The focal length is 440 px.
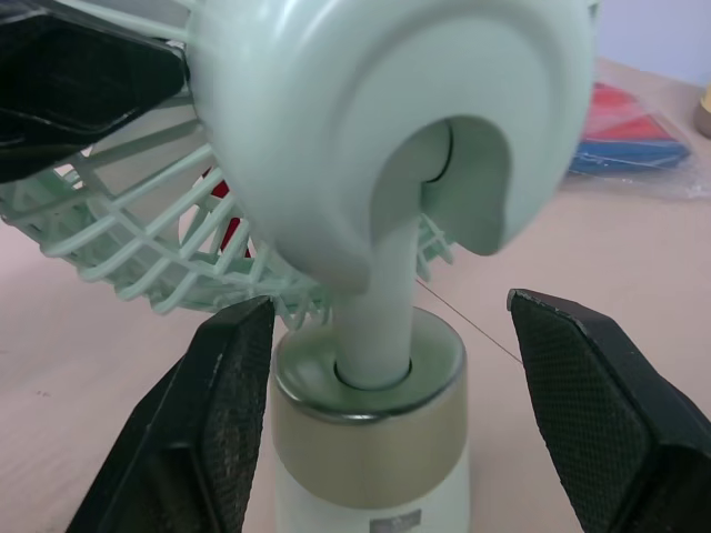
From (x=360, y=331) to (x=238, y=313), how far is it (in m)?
0.029

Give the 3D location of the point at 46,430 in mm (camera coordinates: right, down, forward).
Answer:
(-160, 83, 226)

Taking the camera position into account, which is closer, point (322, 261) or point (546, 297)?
point (322, 261)

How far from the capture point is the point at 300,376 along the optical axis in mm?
115

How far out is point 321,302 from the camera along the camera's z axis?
0.118m

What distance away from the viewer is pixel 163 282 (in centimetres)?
8.7

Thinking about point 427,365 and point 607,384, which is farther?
point 427,365

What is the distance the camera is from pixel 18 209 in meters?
0.075

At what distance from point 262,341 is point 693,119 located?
1.436ft

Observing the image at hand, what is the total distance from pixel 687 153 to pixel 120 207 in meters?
0.371

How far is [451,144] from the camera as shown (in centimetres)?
6.4

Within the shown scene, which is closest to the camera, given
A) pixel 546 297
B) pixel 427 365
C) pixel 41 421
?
pixel 546 297

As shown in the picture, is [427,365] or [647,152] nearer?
[427,365]

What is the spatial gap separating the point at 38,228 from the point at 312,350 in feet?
0.225

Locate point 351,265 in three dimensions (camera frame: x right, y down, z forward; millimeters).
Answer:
(-1, -1, 62)

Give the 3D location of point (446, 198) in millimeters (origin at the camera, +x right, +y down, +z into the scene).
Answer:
(15, -12, 72)

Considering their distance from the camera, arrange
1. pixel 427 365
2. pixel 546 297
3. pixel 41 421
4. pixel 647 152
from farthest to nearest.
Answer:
pixel 647 152
pixel 41 421
pixel 427 365
pixel 546 297

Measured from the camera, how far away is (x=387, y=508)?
11.8 centimetres

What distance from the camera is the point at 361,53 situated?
0.161 ft

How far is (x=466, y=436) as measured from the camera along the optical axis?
132 millimetres

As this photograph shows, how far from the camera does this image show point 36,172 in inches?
2.65

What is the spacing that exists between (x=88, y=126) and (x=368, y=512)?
0.111 m
